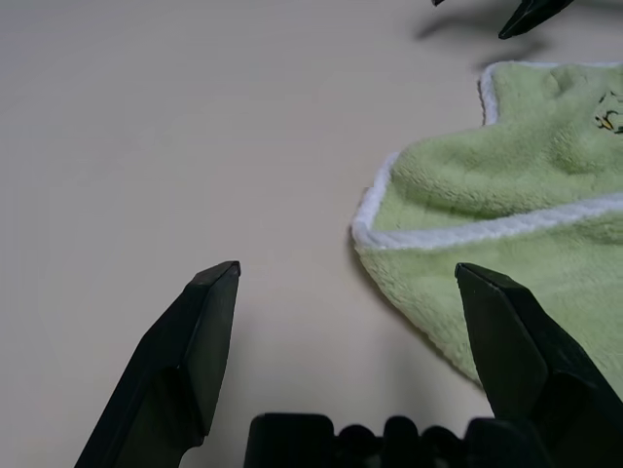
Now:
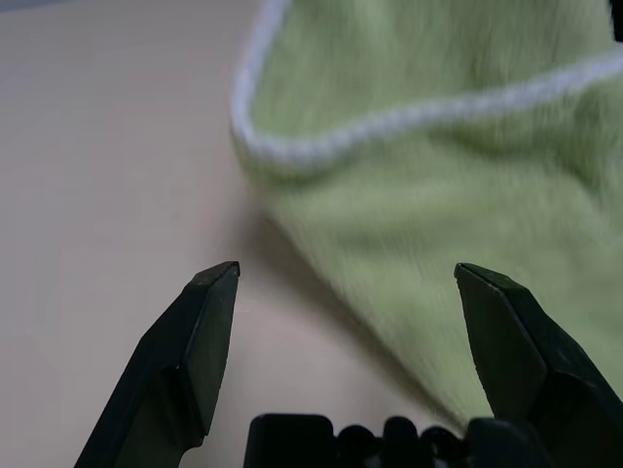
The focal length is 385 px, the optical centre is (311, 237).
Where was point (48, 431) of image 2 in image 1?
[76, 328]
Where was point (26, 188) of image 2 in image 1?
[3, 132]
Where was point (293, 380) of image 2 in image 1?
[289, 259]
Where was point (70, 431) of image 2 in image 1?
[96, 325]
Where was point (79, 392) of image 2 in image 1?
[96, 295]
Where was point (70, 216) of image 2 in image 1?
[54, 152]
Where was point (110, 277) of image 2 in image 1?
[104, 199]
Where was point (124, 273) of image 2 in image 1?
[117, 194]
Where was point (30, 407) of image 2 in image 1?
[56, 312]
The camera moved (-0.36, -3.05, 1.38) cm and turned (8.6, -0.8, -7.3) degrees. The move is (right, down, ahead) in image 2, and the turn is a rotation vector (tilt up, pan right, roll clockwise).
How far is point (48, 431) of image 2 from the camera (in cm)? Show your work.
In image 1: (76, 328)
Lens distortion: small
With the camera's turn undone = (76, 328) rotated by (-8.6, 0.8, 7.3) degrees = (60, 358)
Disparity in y = 358 - 431 = -73 px
Pixels from centre = 358 - 237 = 121 px
Depth = (focal length * move down - pixels from centre * move ahead) / disparity = (385 * (-3.05) - 121 * 1.38) / (-73) = (-1174.25 - 166.98) / (-73) = -1341.23 / (-73) = 18.4 cm
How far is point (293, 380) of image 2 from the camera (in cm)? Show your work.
In image 1: (289, 259)
Lens distortion: small
With the camera's turn undone = (289, 259) rotated by (-8.6, 0.8, 7.3) degrees = (288, 315)
Disparity in y = 315 - 380 = -65 px
Pixels from centre = 315 - 237 = 78 px
Depth = (focal length * move down - pixels from centre * move ahead) / disparity = (385 * (-3.05) - 78 * 1.38) / (-65) = (-1174.25 - 107.64) / (-65) = -1281.89 / (-65) = 19.7 cm
